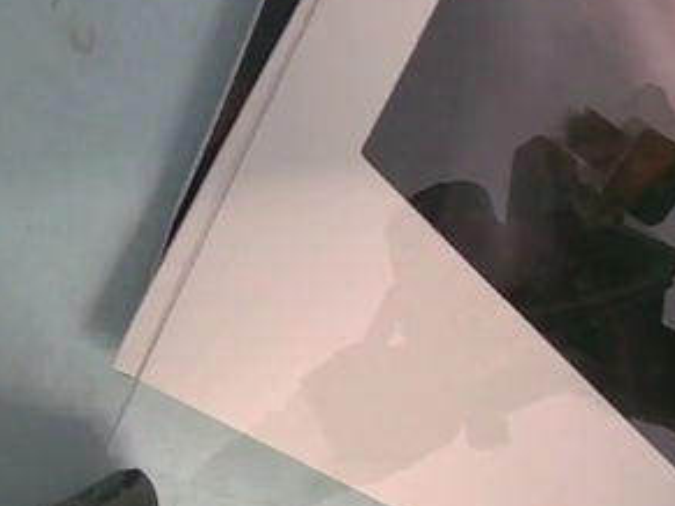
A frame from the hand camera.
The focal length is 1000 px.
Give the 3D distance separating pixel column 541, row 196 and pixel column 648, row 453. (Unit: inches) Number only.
4.4
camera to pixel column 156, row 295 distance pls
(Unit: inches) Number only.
6.0
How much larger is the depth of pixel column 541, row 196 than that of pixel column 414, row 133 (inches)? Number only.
1.3
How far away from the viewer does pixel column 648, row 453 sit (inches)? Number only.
11.4
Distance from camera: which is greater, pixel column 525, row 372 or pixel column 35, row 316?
pixel column 525, row 372
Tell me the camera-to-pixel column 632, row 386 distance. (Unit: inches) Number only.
10.6
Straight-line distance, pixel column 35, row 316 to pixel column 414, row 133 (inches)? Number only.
3.1
